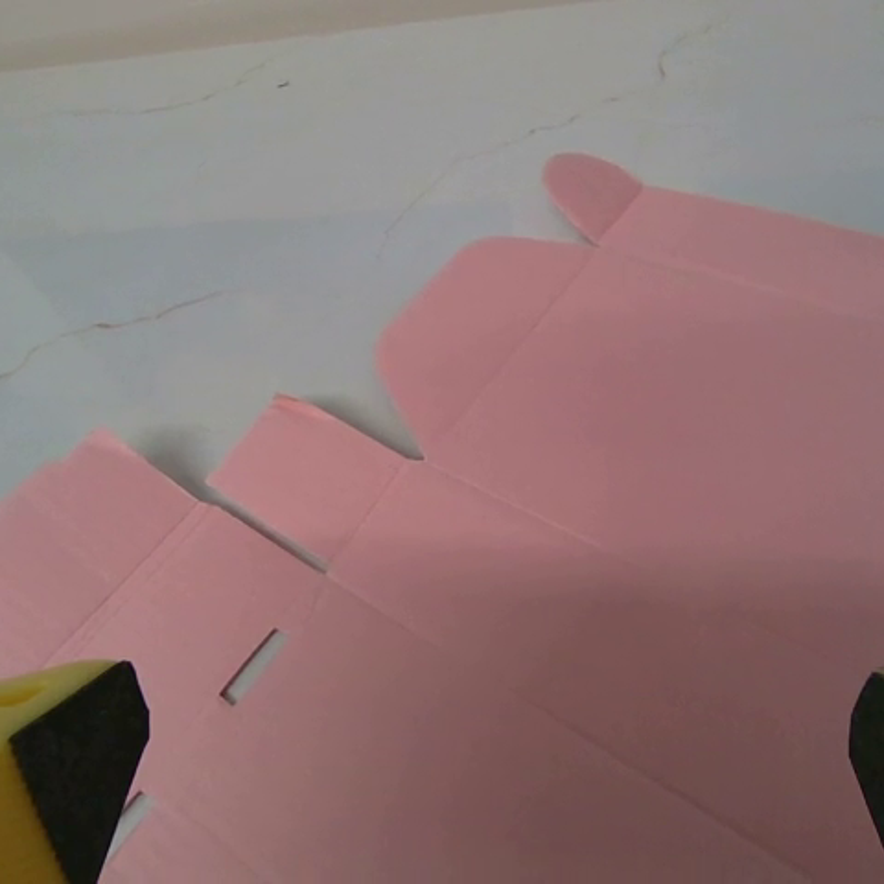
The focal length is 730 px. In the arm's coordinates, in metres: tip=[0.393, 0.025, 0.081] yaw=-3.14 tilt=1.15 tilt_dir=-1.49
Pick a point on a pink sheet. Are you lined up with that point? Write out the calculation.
Pink sheet: at (674, 535)
Spot straight below the gripper: (546, 813)
Offset right in the picture ≈ 0.034 m
Offset up in the picture ≈ 0.062 m
Picture right, in the arm's axes = (cos(yaw), sin(yaw)) = (cos(-3.14), sin(-3.14)) = (-1.000, -0.002)
Picture up, in the arm's axes = (-sin(yaw), cos(yaw)) = (0.002, -1.000)
Move = offset right × picture right + offset up × picture up = 0.034 × (-1.000, -0.002) + 0.062 × (0.002, -1.000) = (-0.034, -0.062) m
New position = tip + move = (0.393, 0.025) + (-0.034, -0.062) = (0.359, -0.037) m
Distance to move = √((-0.034)² + (-0.062)²) = 0.071 m
Lined up (within 0.02 m)? 0.071 ≥ 0.02, so no
